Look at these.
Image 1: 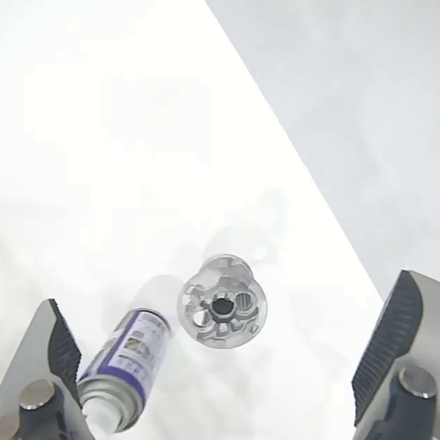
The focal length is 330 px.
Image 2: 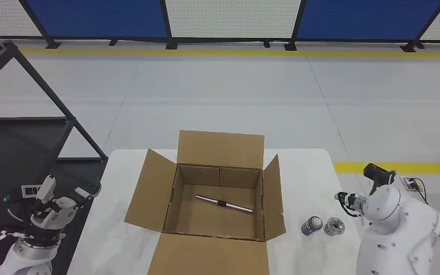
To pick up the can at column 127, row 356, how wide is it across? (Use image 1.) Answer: 3.9 centimeters.
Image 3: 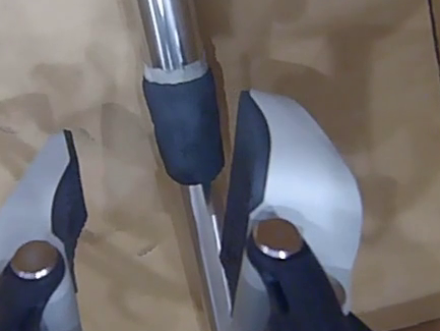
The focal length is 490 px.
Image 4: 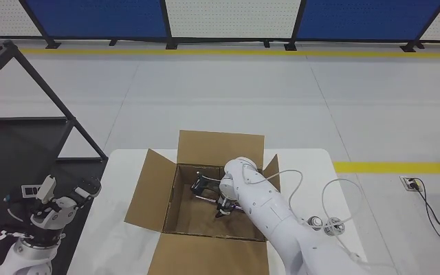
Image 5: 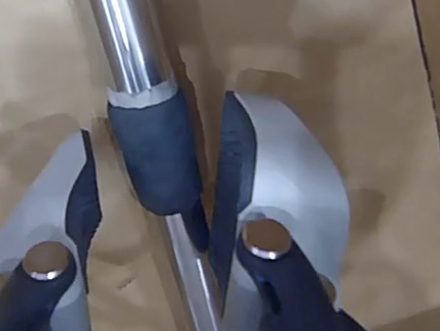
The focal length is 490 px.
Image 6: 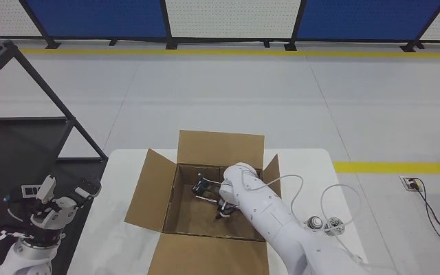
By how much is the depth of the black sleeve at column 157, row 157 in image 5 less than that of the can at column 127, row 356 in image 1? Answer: 7.8 centimeters.
